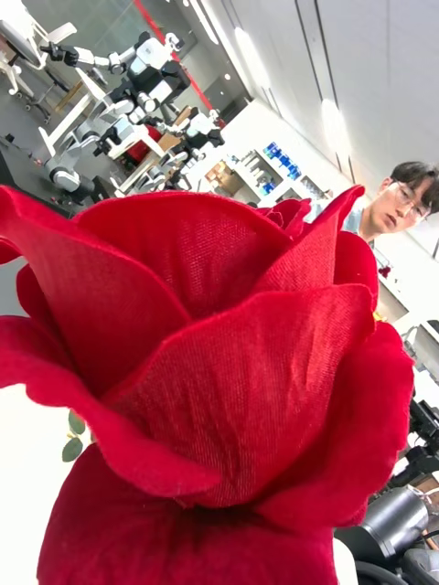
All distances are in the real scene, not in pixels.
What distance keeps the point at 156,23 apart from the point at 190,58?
67.6 centimetres

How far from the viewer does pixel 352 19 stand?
3.305 metres

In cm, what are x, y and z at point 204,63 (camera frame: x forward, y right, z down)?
(569.6, -21.1, -368.3)

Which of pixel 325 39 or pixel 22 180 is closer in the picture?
pixel 22 180

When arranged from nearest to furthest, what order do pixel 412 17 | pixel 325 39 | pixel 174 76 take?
1. pixel 174 76
2. pixel 412 17
3. pixel 325 39

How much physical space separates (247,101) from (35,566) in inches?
259.07

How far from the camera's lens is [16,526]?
0.418 m

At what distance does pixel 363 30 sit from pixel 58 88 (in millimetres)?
3514

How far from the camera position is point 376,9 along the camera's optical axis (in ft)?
9.823

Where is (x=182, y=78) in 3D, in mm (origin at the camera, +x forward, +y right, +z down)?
(2274, -225, -1375)

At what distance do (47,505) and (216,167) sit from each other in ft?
19.060

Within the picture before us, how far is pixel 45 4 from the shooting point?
448.5 cm

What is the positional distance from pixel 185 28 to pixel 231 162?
7.000 ft

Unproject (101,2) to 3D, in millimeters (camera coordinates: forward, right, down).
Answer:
(4765, -1553, -3914)

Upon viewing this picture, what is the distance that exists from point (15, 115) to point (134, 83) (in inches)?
73.74

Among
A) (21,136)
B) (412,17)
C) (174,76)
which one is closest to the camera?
(174,76)

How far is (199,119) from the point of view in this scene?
3695 millimetres

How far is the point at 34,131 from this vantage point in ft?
11.824

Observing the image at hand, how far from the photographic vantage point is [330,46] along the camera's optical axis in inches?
151.16

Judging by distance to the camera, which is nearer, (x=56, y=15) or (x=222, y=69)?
(x=56, y=15)

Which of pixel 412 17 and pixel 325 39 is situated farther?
pixel 325 39

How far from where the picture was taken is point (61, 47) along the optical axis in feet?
7.610

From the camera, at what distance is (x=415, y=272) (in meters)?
5.050
